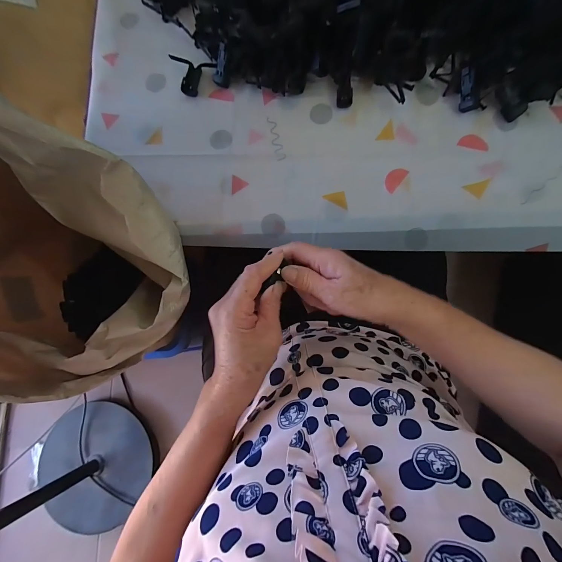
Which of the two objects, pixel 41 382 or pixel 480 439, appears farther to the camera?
pixel 41 382

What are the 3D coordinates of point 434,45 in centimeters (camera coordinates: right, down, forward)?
(20.0, -30.6, 37.4)

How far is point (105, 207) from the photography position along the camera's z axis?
0.336 m

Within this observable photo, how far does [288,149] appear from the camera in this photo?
391mm

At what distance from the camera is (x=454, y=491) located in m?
0.185

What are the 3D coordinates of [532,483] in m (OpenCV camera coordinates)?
(0.179, 0.144, 0.205)

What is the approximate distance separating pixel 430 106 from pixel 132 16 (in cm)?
45.8

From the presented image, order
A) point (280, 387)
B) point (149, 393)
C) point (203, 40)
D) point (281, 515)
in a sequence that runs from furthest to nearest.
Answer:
point (149, 393) → point (203, 40) → point (280, 387) → point (281, 515)

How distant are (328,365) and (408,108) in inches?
13.90

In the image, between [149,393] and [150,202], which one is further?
[149,393]

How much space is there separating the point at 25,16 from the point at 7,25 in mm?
39

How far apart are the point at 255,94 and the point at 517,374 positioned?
448mm

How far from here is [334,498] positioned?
0.196 meters

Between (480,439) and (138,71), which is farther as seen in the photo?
(138,71)

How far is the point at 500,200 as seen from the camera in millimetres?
359

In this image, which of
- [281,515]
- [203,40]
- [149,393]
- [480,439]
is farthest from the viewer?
[149,393]

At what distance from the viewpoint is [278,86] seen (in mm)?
398

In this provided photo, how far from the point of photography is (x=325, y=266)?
28.0cm

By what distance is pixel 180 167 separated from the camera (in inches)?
15.46

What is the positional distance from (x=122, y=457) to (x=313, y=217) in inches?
38.19

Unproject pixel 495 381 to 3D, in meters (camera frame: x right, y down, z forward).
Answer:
(0.190, 0.089, 0.255)

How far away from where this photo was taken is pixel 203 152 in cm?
39.6

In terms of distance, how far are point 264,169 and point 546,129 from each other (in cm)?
36.9
